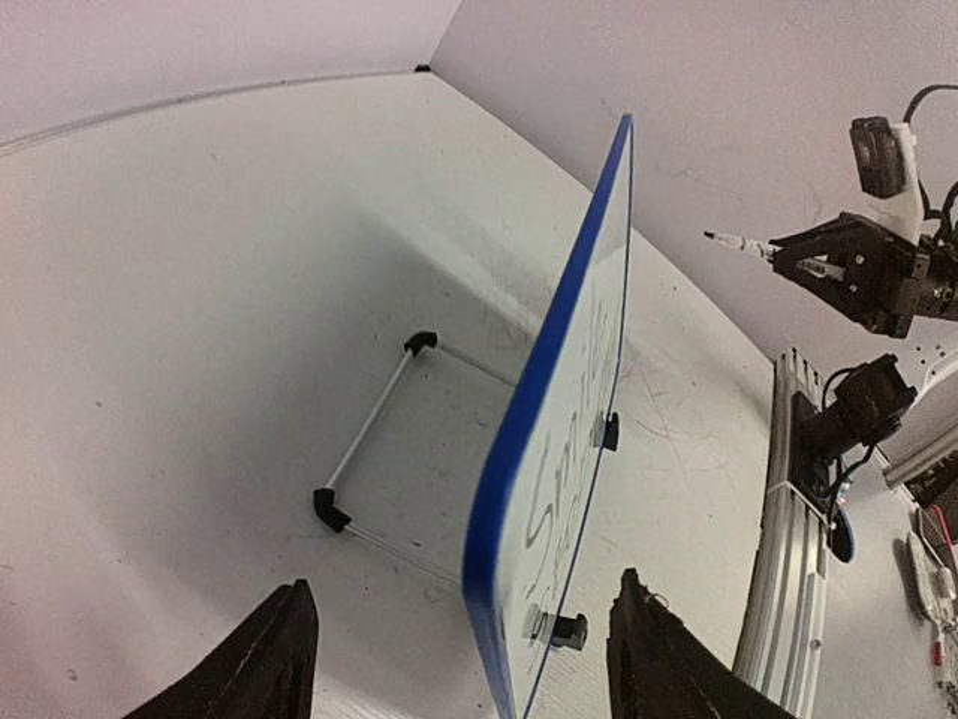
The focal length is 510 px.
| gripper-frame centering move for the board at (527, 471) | 0.4 inches to the right, 1.0 inches up |
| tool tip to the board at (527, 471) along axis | 0.5 inches |
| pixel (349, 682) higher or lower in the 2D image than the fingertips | lower |
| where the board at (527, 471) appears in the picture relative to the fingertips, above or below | above |
